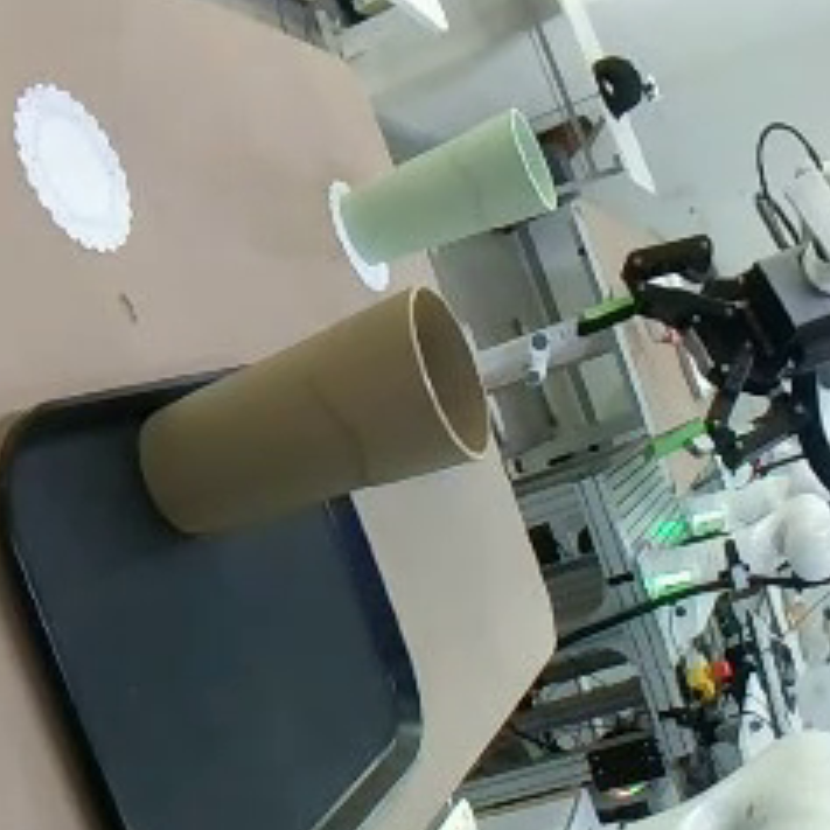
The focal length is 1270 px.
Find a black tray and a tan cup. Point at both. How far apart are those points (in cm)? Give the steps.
Black tray: at (232, 667), depth ≈ 64.1 cm
Tan cup: at (362, 404), depth ≈ 55.2 cm
Difference in the image plane ≈ 14.0 cm
Depth difference = 64.1 - 55.2 = 8.9 cm
Total distance = sqrt(difference in the image plane^2 + depth difference^2) = sqrt(14.0^2 + 8.9^2) = 16.6 cm
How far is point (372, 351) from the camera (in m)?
0.550
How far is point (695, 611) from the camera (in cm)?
258.2
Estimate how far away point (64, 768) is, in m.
0.499
